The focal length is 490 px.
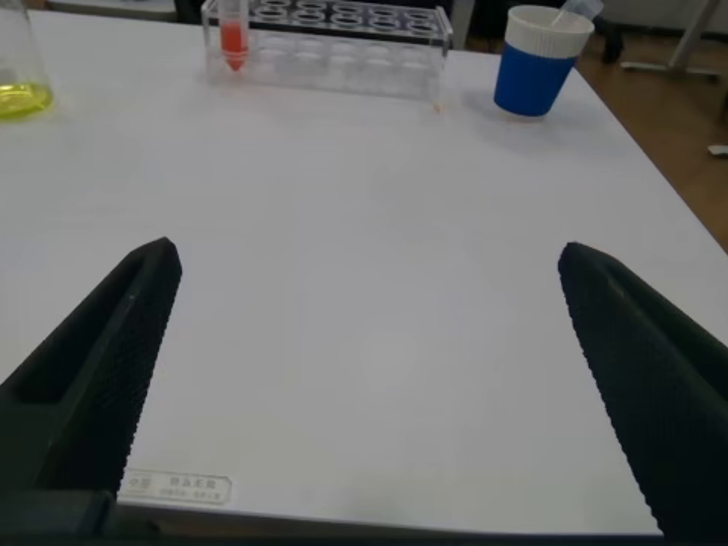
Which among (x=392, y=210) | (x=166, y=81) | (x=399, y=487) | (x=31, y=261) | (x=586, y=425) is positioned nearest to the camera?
(x=399, y=487)

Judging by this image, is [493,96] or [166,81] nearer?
[166,81]

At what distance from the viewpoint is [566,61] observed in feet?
1.534

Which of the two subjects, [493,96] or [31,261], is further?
[493,96]

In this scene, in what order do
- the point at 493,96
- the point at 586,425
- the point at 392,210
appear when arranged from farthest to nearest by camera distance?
1. the point at 493,96
2. the point at 392,210
3. the point at 586,425

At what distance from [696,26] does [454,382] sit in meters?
3.140

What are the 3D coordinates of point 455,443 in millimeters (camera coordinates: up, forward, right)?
(-84, 244, 45)

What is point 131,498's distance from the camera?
0.666 feet

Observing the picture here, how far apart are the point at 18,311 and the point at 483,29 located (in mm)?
3213

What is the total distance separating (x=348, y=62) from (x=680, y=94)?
272.4 cm

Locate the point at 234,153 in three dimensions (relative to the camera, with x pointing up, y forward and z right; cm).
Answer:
(10.0, 40.7, -10.9)

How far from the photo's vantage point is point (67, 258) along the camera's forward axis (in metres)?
0.300

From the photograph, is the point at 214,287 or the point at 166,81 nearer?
the point at 214,287

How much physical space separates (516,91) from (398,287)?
0.954 feet

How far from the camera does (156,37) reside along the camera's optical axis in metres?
0.569

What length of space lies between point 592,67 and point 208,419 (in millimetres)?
3065

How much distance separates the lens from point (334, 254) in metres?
0.333

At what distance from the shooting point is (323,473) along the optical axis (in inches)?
8.82

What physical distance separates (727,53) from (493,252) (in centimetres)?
376.8

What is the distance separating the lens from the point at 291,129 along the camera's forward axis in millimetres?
448

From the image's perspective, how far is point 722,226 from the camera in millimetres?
1737

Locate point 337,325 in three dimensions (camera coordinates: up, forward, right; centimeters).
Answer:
(-3.1, 28.9, -1.6)

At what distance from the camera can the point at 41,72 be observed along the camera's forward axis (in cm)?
41.1
